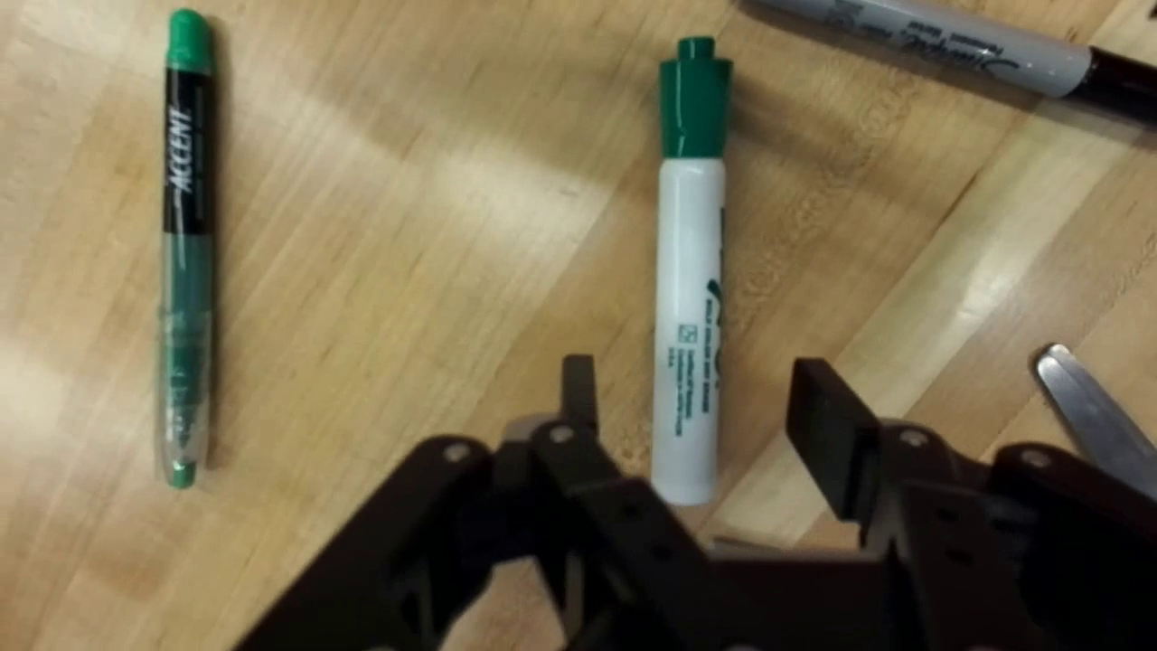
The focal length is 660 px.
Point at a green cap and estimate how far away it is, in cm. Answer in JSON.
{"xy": [696, 111], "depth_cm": 16.4}
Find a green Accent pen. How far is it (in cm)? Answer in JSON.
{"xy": [187, 270], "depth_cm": 18.6}
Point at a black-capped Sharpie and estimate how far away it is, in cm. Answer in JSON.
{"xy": [949, 45], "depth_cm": 16.4}
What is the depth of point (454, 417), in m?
0.199
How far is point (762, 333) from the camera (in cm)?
18.7
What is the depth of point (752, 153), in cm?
17.7
